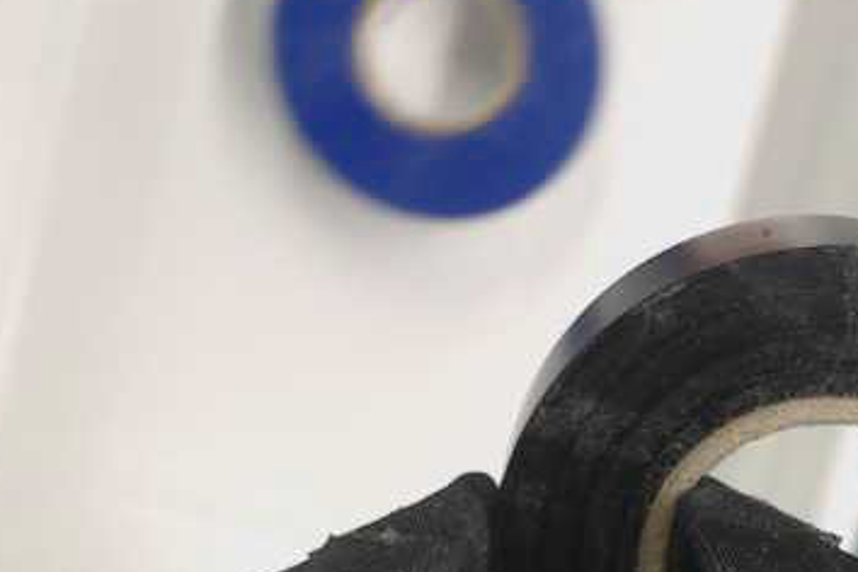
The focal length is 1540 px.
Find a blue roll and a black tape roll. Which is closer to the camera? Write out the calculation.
Blue roll: pixel (473, 168), depth ≈ 34.7 cm
Black tape roll: pixel (764, 325), depth ≈ 14.2 cm
Compare the depths: 14.2 < 34.7
Closer: black tape roll
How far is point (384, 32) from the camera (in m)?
0.350
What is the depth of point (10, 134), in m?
0.356
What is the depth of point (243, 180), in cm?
36.7
